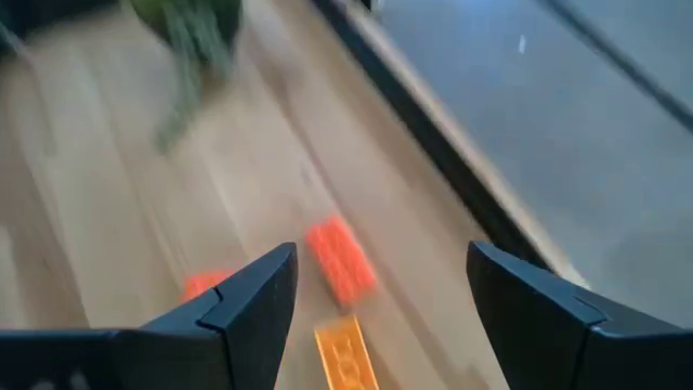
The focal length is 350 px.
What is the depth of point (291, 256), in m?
0.096
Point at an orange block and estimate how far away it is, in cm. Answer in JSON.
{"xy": [348, 270], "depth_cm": 27.2}
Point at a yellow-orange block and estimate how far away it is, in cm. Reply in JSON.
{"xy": [348, 367], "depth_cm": 24.4}
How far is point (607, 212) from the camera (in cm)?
114.9
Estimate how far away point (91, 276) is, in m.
0.291
